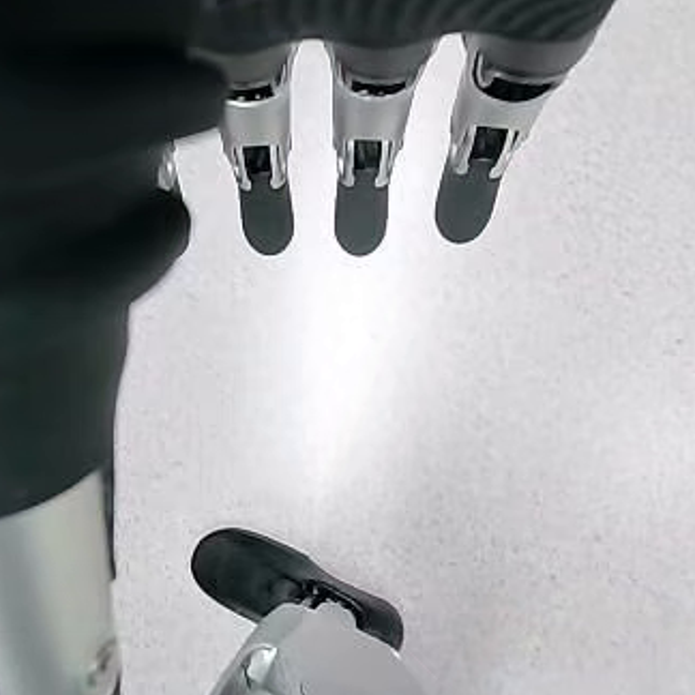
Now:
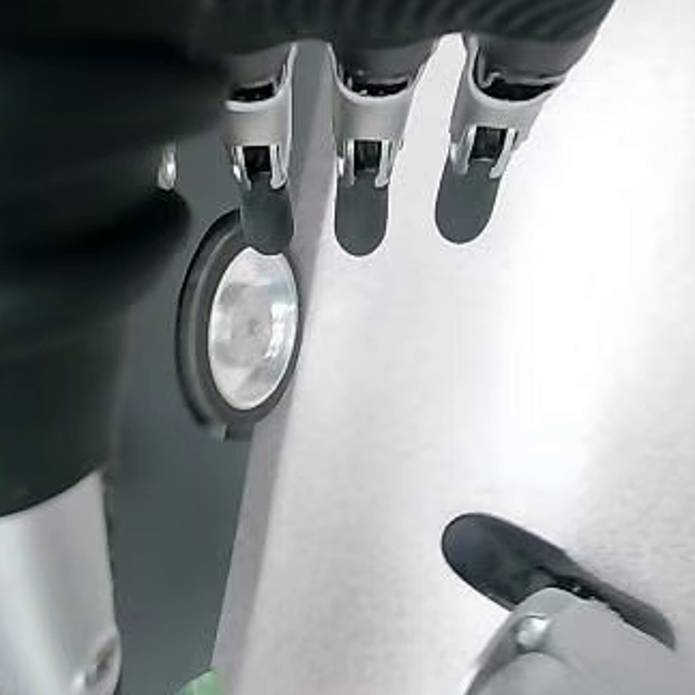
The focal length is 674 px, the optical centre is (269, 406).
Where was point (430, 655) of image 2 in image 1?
[182, 681]
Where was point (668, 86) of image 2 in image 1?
hidden
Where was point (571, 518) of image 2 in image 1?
[313, 522]
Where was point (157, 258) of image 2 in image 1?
on the gripper
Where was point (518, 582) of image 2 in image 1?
[263, 593]
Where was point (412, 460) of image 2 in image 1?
[159, 478]
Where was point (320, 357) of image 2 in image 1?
hidden
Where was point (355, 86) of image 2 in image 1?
on the gripper
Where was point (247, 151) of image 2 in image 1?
on the gripper
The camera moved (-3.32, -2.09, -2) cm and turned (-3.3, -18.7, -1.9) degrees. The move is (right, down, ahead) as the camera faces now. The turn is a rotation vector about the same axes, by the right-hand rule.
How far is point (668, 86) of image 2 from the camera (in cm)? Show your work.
Match in image 1: hidden, so can't triangulate
Estimated depth ≈ 56.0 cm
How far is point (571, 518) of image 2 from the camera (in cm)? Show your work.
Match in image 1: (313, 522)
Lens distortion: small
With the camera's turn undone = (313, 522) rotated by (3.3, 18.7, 1.9) degrees = (542, 495)
Shift in x = 542 − 571 = -29 px
Pixels from centre = 542 − 269 = 273 px
Depth = (focal length × move right − pixels from centre × move ahead) / shift = (674 × (-3.32) − 273 × (-2)) / (-29) = (-2237.68 − (-546)) / (-29) = -1691.68 / (-29) = 58.3 cm
